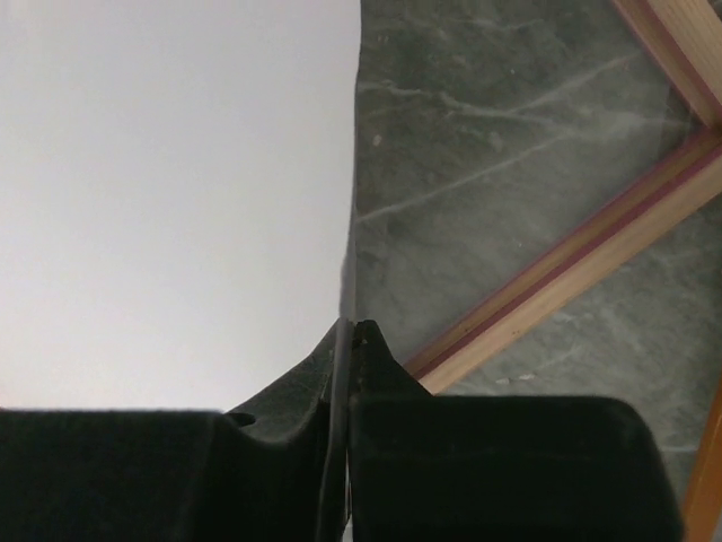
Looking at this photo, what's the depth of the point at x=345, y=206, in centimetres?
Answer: It's roughly 24 centimetres from the lens.
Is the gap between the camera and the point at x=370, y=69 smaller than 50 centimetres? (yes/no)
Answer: Yes.
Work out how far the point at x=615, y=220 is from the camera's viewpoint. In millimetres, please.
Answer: Looks like 225 millimetres.
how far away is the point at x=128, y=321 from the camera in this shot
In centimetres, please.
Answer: Maybe 29 centimetres.
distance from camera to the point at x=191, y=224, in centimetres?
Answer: The camera is 26 centimetres from the point at x=191, y=224.
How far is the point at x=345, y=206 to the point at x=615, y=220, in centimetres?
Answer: roughly 13 centimetres
